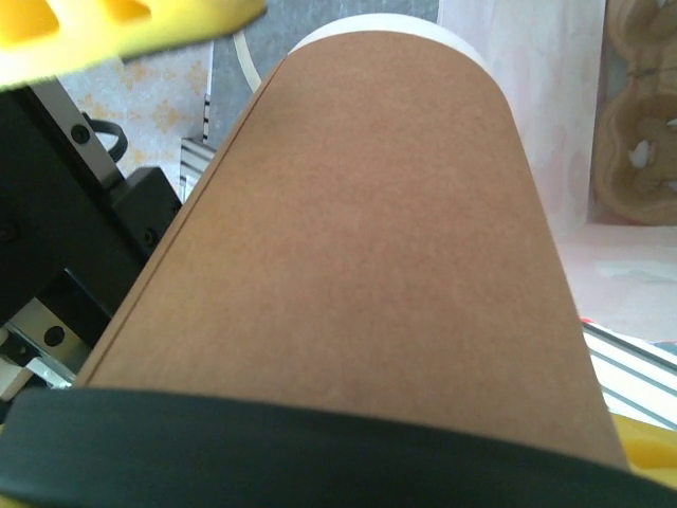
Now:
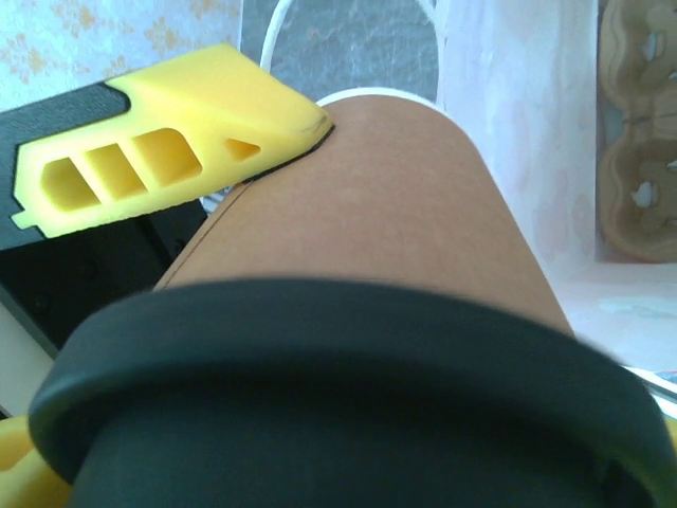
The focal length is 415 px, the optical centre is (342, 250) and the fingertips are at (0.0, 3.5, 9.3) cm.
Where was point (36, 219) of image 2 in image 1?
out of view
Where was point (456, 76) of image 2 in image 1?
[457, 10]
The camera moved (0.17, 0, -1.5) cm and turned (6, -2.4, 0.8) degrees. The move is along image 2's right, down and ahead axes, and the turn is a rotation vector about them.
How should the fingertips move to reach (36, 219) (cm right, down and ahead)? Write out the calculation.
Match in image 1: out of view, so can't triangulate
Depth ≈ 9.1 cm
Right of the camera = (x − centre x) × depth ÷ focal length = (36 − 342) × 9.1 ÷ 415 = -6.7 cm
Down from the camera = (y − centre y) × depth ÷ focal length = (219 − 250) × 9.1 ÷ 415 = -0.7 cm
Offset = (right, down, depth) − fingertips = (-6.7, -0.7, 9.1) − (0.0, 3.5, 9.3) = (-6.7, -4.2, -0.2) cm
Between the fingers? no
